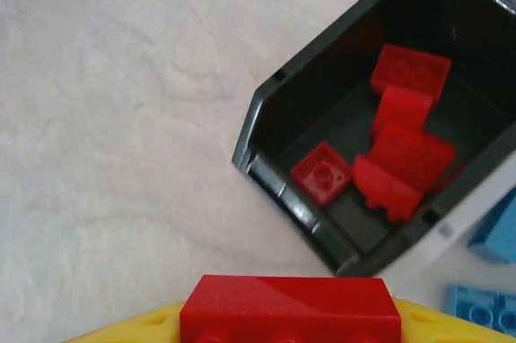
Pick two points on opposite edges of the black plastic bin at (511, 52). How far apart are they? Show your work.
Actual span: about 11.8 cm
Edge pixels: (335, 22), (479, 181)
Span in pixels = sqrt((479 - 335)^2 + (181 - 22)^2) = 215 px
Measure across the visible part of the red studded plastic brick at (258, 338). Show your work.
Actual span: about 4.7 cm
Edge pixels: (181, 338), (399, 338)
Span in pixels = 399 - 181 = 218 px
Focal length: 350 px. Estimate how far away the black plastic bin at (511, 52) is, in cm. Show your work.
Depth = focal length * actual span / span in pixels = 350 * 11.8 / 215 = 19.2 cm
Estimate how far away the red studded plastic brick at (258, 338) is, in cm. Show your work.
Depth = focal length * actual span / span in pixels = 350 * 4.7 / 218 = 7.5 cm
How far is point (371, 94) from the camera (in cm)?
27.1
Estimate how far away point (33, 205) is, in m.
0.304
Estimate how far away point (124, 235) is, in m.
0.283
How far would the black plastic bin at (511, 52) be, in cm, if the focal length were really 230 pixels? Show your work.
Depth = focal length * actual span / span in pixels = 230 * 11.8 / 215 = 12.6 cm
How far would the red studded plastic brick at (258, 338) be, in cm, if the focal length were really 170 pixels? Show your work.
Depth = focal length * actual span / span in pixels = 170 * 4.7 / 218 = 3.7 cm
